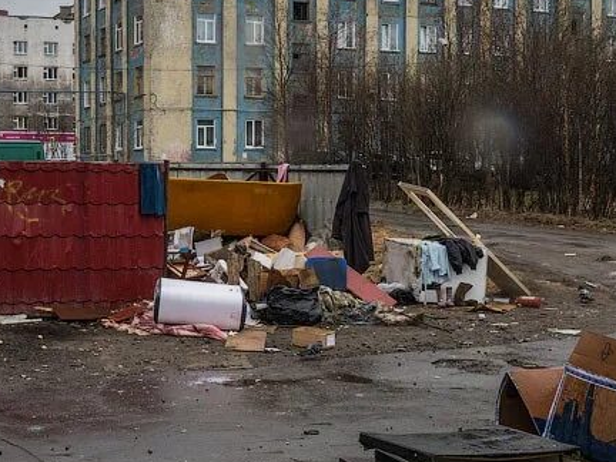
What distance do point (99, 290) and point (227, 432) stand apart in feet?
17.9

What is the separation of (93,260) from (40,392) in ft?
13.2

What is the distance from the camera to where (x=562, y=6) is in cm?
3551

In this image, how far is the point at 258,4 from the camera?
5495cm

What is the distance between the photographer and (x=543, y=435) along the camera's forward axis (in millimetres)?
4391

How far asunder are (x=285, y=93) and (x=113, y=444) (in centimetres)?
4004

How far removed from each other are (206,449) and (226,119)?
161ft

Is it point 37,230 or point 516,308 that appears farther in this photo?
point 516,308

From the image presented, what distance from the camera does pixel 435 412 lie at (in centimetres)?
807

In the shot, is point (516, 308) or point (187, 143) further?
point (187, 143)

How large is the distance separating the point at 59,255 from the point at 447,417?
5.80m

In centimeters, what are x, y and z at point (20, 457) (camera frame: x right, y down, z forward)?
(-188, 149, 627)

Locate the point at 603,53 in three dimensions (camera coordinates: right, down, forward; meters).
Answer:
(8.66, -5.31, 31.37)

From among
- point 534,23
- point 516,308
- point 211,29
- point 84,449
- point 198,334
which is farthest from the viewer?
point 211,29

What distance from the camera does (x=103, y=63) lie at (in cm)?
5960

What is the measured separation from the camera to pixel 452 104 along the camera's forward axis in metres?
35.9

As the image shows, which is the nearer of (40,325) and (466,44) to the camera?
(40,325)

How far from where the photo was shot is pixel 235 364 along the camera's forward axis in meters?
9.81

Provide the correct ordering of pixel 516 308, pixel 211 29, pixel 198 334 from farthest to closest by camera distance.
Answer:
pixel 211 29
pixel 516 308
pixel 198 334

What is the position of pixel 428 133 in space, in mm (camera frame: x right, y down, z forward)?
(4237, -3540, 36947)

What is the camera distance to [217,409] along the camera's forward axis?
7.87 meters

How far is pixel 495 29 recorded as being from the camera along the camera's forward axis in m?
37.6

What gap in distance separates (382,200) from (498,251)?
57.7ft
